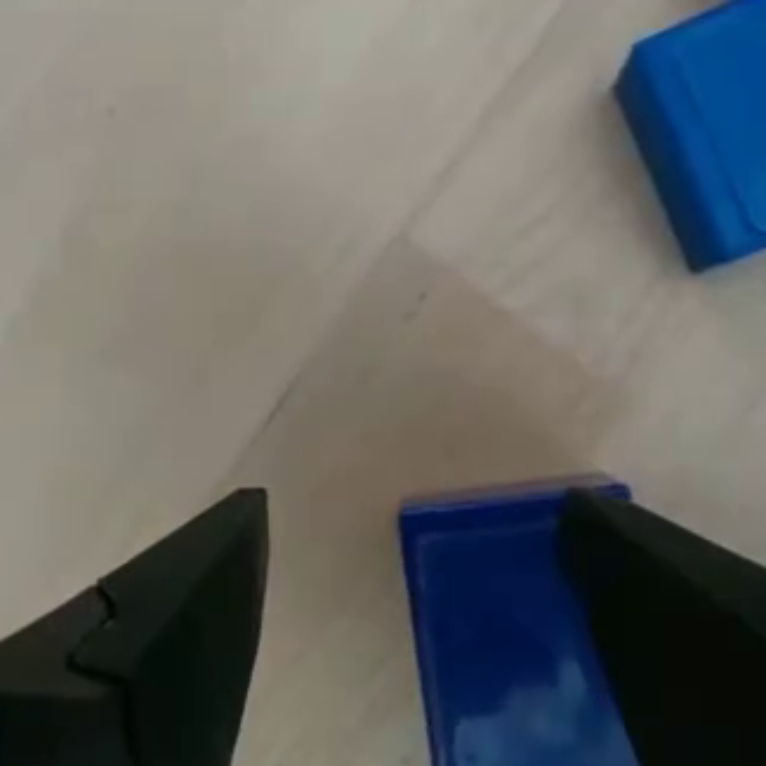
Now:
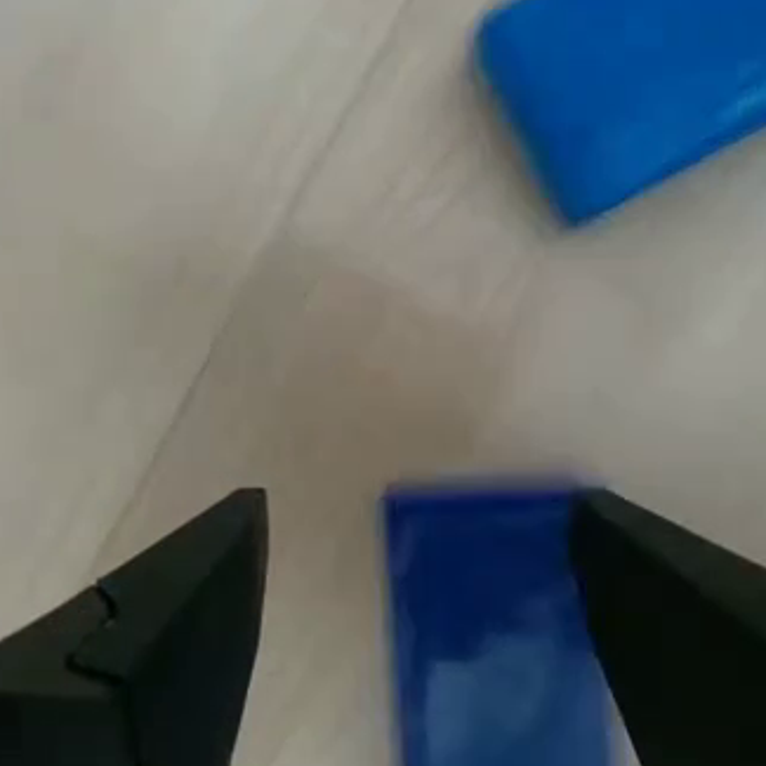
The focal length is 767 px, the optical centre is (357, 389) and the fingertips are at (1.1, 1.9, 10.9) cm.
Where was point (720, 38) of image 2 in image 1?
out of view
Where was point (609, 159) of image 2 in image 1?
[751, 203]
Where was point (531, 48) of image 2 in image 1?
[685, 80]
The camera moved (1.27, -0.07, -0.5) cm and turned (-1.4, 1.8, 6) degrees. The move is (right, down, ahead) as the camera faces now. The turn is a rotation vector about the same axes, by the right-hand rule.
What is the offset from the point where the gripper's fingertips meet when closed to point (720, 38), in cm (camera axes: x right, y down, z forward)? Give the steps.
Same point in image 1: out of view, so can't triangulate
Depth by eye ~ 10.9 cm
Right of the camera = (x - centre x) * depth / focal length = (720 - 357) * 10.9 / 767 = 5.2 cm
Down from the camera = (y - centre y) * depth / focal length = (38 - 389) * 10.9 / 767 = -5.0 cm
Offset = (right, down, depth) - fingertips = (5.2, -5.0, 10.9) - (1.1, 1.9, 10.9) = (4.1, -6.9, 0.0) cm
Between the fingers? no
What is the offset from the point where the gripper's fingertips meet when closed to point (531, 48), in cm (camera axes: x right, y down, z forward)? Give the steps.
Same point in image 1: (685, 80)
Lens distortion: small
With the camera's turn undone = (685, 80) rotated by (1.4, -1.8, -6) degrees = (625, 31)
Shift in x = 625 - 531 = 94 px
Pixels from centre = 625 - 357 = 268 px
Depth = (focal length * move right - pixels from centre * move ahead) / shift = (767 * 1.27 - 268 * (-0.5)) / 94 = (974.09 - (-134)) / 94 = 1108.09 / 94 = 11.8 cm
Right of the camera = (x - centre x) * depth / focal length = (531 - 357) * 11.8 / 767 = 2.7 cm
Down from the camera = (y - centre y) * depth / focal length = (48 - 389) * 11.8 / 767 = -5.2 cm
Offset = (right, down, depth) - fingertips = (2.7, -5.2, 11.8) - (1.1, 1.9, 10.9) = (1.6, -7.1, 0.9) cm
Between the fingers? no
